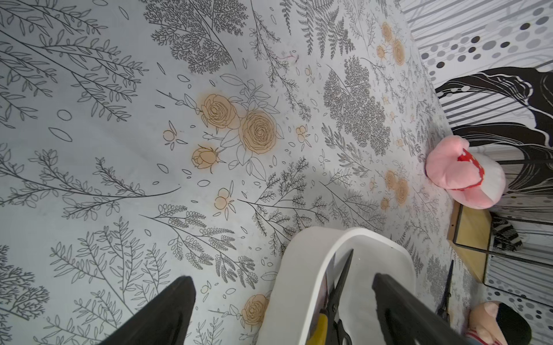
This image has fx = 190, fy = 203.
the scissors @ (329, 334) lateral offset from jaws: Right: 5.0 centimeters
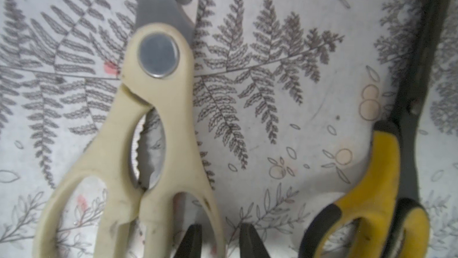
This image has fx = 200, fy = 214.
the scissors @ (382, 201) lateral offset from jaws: Right: 7.3 centimeters
